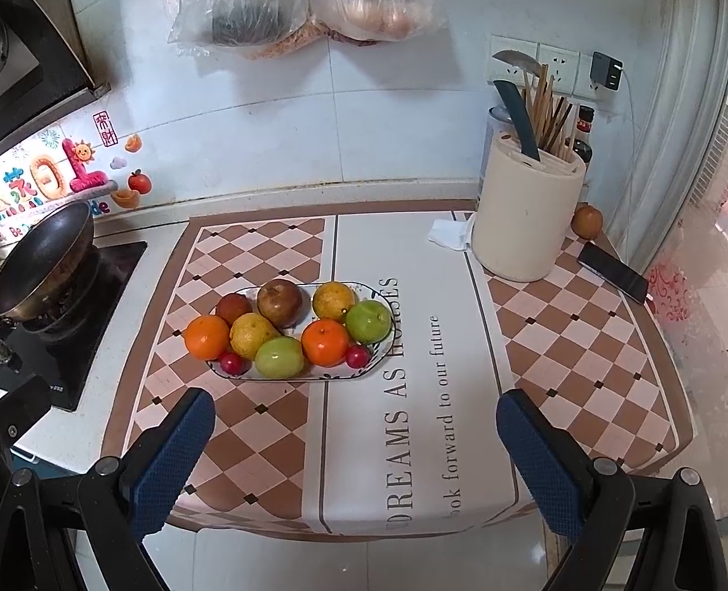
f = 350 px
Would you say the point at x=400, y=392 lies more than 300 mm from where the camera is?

Yes.

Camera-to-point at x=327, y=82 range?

507 mm.

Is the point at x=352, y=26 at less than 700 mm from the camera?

Yes.

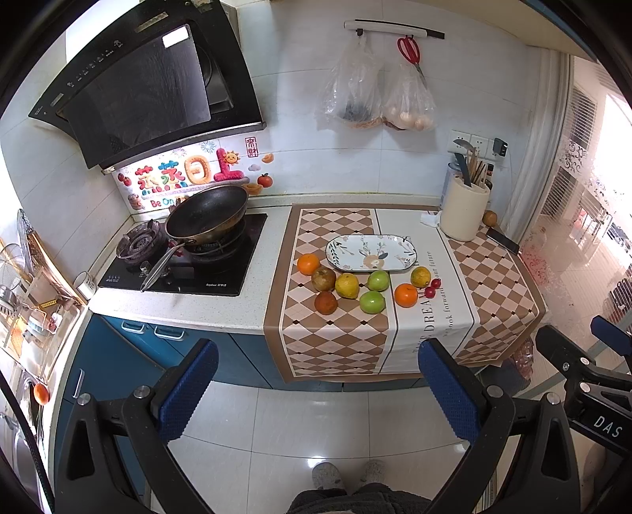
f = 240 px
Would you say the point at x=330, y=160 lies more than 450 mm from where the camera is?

Yes.

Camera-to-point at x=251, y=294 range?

662 mm.

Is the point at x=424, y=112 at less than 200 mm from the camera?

No.

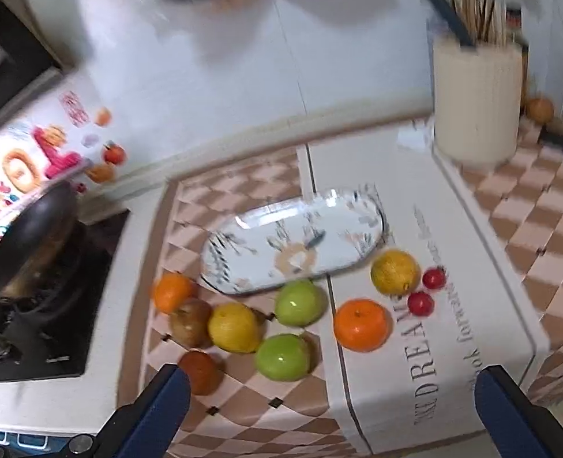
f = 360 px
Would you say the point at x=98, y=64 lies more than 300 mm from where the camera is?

Yes.

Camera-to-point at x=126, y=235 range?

719 mm.

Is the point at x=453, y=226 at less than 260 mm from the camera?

No.

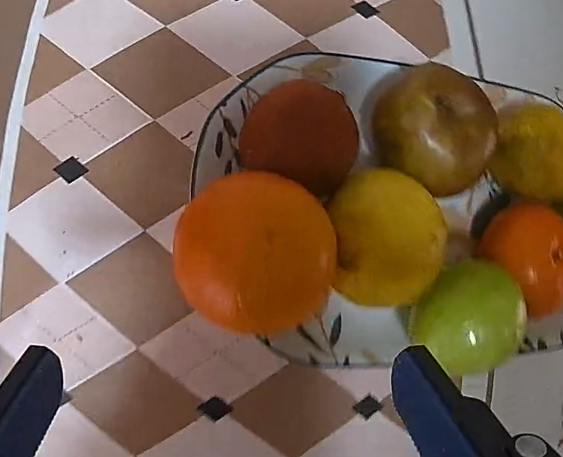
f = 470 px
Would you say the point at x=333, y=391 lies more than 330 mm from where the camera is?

No.

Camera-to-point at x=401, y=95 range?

206 mm.

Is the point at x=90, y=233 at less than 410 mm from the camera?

Yes.

